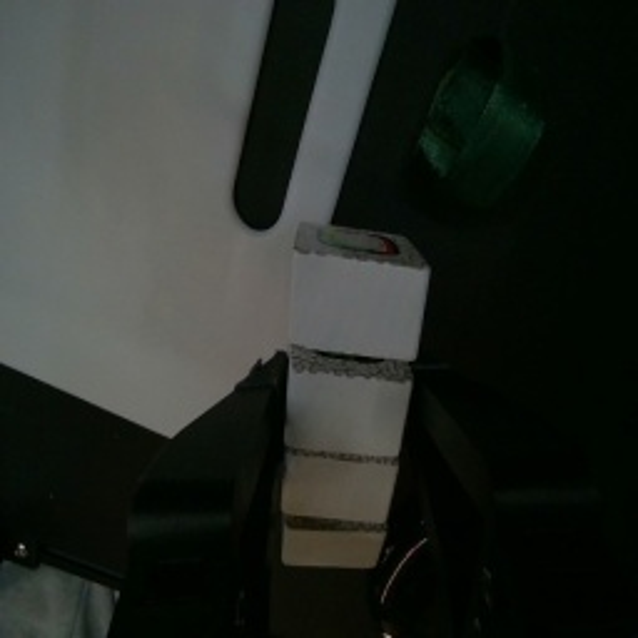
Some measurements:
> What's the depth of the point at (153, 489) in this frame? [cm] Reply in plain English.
7.2cm, roughly.
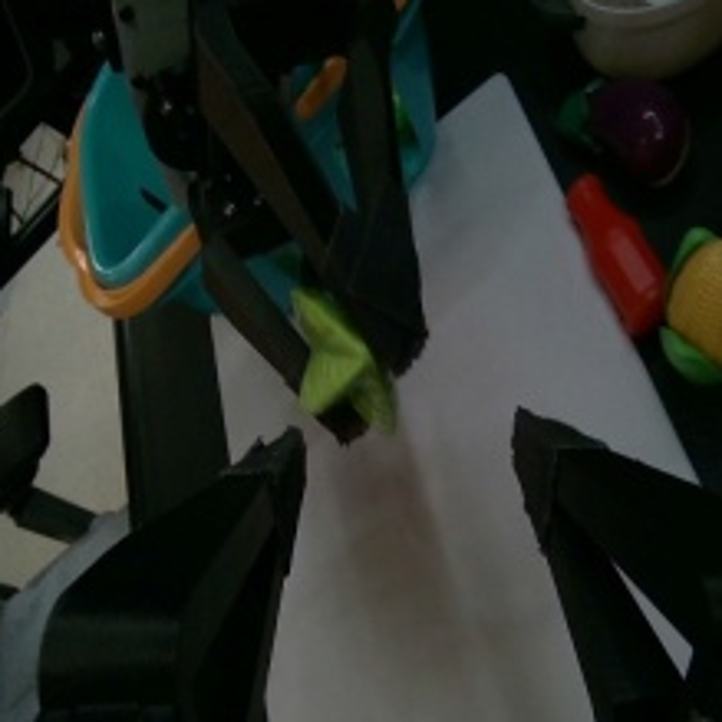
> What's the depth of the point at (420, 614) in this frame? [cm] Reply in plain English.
22.6cm, roughly.
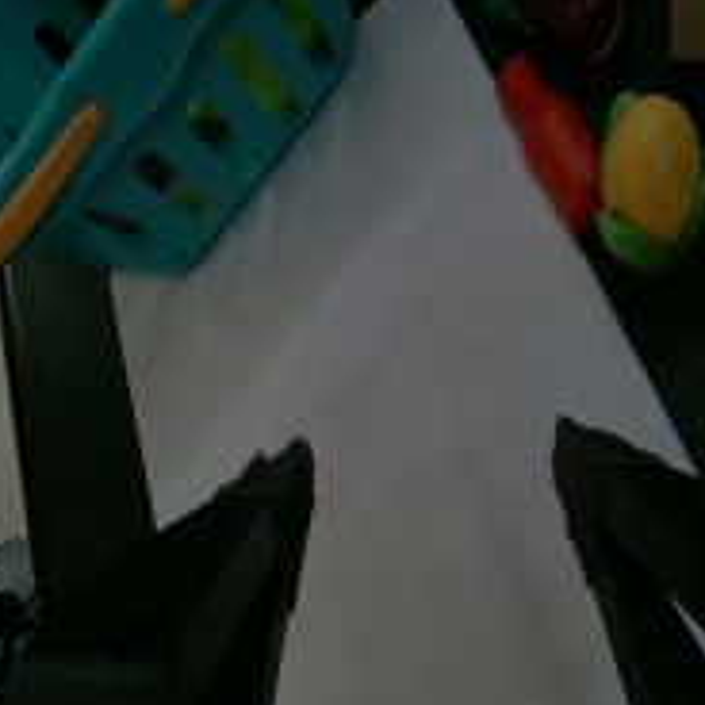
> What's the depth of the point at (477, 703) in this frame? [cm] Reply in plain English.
19.8cm, roughly.
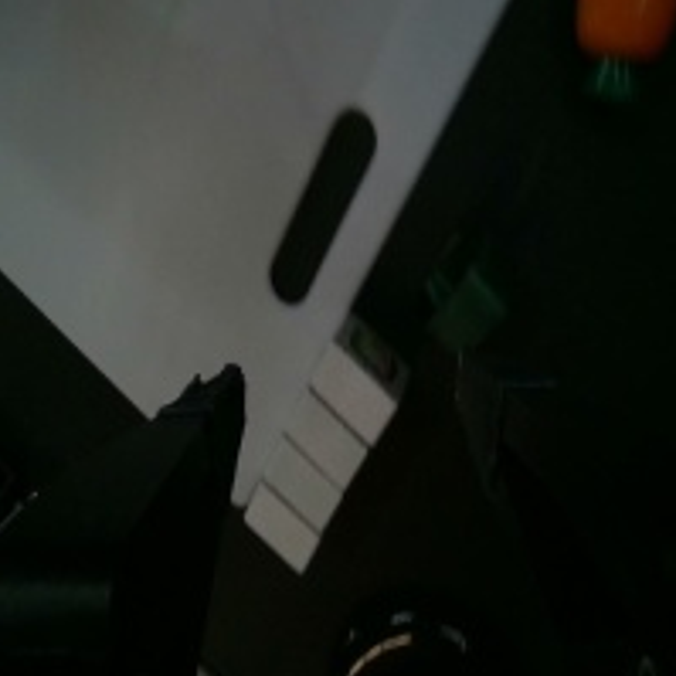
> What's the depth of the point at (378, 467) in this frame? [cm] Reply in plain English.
28.4cm, roughly.
